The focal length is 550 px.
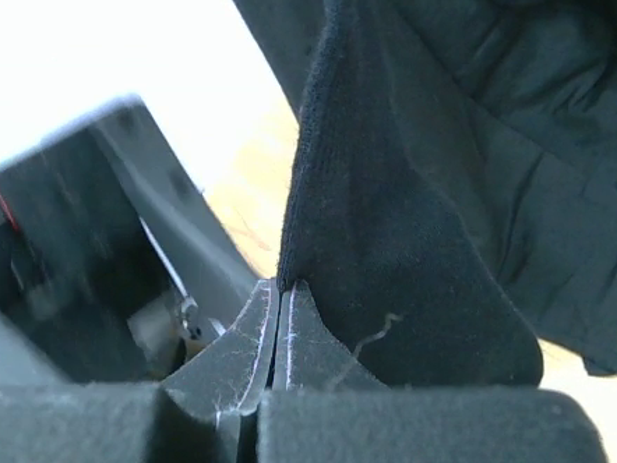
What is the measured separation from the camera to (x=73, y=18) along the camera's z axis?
0.641 m

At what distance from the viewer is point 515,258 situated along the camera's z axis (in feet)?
1.469

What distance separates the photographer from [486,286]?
17.1cm

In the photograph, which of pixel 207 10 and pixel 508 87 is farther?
pixel 207 10

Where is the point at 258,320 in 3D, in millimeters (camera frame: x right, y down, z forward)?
(-10, 18, 112)

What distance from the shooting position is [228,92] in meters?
0.795

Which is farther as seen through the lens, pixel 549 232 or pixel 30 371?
pixel 549 232

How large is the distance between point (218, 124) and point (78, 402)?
0.807m

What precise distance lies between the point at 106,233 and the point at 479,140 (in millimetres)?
330

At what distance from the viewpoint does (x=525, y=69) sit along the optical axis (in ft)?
1.426

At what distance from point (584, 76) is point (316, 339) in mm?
442

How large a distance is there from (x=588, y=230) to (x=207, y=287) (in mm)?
329

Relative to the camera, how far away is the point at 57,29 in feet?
2.091

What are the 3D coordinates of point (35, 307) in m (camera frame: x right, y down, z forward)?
(-0.100, 0.028, 0.200)

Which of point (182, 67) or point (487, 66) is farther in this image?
point (182, 67)

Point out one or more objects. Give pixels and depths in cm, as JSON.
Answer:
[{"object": "sock", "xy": [387, 246], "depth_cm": 15.0}]

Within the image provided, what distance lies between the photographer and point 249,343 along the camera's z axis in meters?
0.099

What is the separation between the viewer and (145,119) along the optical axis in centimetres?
20.9
